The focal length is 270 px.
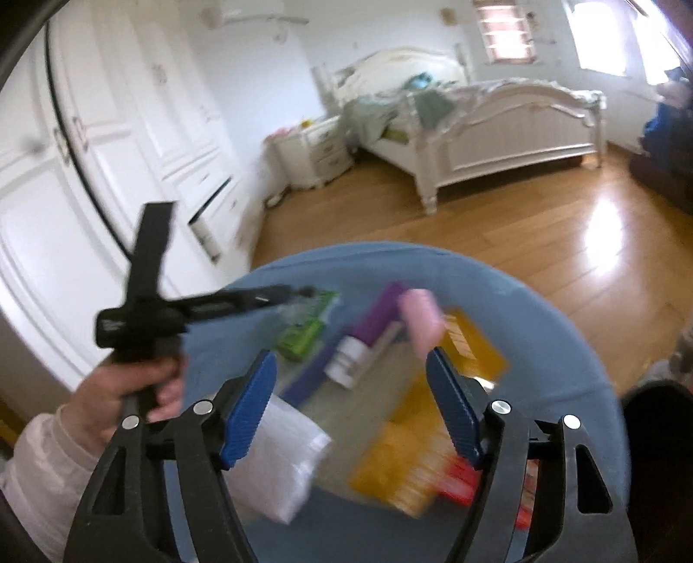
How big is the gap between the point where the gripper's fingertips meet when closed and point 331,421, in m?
0.100

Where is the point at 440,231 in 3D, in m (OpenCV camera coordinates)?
(0.490, -0.305, 1.329)

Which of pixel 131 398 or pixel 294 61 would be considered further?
pixel 294 61

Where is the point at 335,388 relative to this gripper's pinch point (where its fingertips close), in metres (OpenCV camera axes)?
(-0.012, 0.049, 0.092)

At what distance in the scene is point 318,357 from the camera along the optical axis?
9.85 inches

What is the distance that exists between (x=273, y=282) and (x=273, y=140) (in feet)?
8.094

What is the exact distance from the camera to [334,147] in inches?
93.51

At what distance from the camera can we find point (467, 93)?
1015 millimetres

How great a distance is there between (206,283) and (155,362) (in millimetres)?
982

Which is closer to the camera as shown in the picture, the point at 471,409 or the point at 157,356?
the point at 471,409

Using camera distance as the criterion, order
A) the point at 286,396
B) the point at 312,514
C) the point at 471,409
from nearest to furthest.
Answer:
1. the point at 471,409
2. the point at 312,514
3. the point at 286,396

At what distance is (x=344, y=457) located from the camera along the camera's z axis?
0.173 metres

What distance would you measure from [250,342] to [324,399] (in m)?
0.127

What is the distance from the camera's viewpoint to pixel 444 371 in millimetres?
95

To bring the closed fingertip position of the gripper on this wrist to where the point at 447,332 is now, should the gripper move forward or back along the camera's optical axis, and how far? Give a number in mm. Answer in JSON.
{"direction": "forward", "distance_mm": 60}

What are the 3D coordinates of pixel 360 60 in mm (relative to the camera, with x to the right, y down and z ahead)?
(152, -2710, 2308)

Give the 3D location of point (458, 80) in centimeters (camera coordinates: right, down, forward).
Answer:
(143.4, -270.5, 246.6)

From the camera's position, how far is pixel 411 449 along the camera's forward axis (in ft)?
0.453

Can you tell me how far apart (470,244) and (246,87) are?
248.2 cm

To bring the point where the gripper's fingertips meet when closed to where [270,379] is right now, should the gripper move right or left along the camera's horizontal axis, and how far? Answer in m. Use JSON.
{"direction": "left", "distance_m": 0.034}

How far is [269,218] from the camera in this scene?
2.269 metres

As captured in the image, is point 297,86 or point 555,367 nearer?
point 555,367

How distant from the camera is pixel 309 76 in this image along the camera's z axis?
2334mm

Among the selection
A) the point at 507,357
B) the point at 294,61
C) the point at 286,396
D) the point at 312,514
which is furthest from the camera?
the point at 294,61

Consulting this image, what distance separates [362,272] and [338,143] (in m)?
2.538

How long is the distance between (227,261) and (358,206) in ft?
3.285

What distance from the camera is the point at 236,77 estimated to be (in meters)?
1.821
